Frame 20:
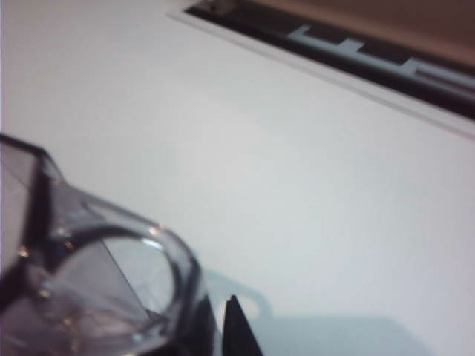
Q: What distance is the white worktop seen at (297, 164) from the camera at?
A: Around 20.5 cm.
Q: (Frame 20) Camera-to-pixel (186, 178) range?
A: Close to 21.0 cm.
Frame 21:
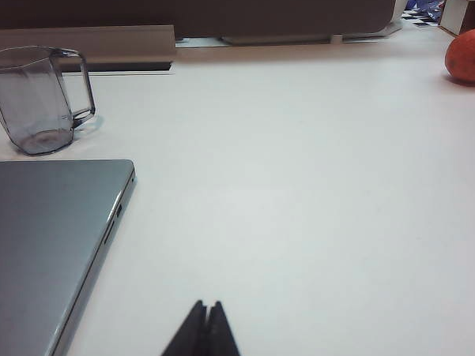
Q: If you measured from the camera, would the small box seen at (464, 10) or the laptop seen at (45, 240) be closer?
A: The laptop is nearer.
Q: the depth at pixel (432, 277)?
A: It's about 25.7 cm away.
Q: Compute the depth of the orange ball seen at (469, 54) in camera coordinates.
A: It's 51.0 cm away.
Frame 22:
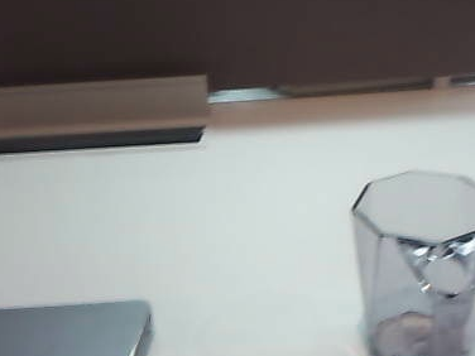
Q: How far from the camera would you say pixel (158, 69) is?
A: The camera is 77.8 cm from pixel (158, 69).
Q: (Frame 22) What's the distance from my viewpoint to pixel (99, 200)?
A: 59.4 cm.
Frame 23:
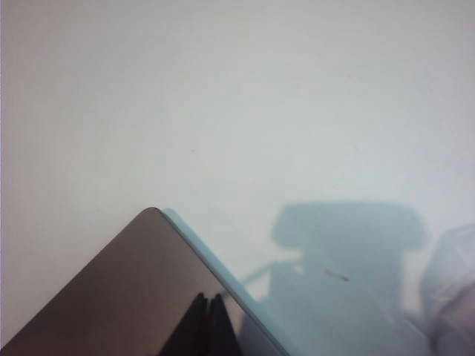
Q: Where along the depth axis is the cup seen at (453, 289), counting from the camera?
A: Approximately 17.6 cm.
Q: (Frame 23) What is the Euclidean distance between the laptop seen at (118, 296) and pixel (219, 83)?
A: Best guess: 17.3 cm.
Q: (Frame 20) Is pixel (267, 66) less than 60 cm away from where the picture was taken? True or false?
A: true
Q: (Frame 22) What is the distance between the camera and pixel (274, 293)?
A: Close to 42.4 cm.
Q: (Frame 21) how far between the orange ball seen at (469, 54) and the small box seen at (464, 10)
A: 29.6 cm
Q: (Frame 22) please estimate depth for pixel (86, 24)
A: I'd say 75.8 cm.
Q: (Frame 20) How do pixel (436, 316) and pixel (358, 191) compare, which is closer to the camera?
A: pixel (436, 316)
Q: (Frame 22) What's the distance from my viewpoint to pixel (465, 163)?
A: It's roughly 56.8 cm from the lens.
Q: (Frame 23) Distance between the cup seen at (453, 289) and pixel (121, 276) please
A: Straight line: 18.7 cm.
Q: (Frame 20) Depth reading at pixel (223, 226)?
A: It's about 18.2 cm away.
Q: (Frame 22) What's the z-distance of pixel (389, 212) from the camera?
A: Maybe 34.5 cm.
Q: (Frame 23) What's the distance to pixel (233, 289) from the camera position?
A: Somewhere near 20.7 cm.
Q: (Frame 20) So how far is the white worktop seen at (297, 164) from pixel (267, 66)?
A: roughly 11.8 cm
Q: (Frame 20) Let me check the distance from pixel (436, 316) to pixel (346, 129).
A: They're about 12.0 cm apart.
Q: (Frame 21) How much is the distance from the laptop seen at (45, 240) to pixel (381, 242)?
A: About 25.8 cm apart.
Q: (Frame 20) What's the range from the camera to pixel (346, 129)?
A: I'd estimate 22.0 cm.
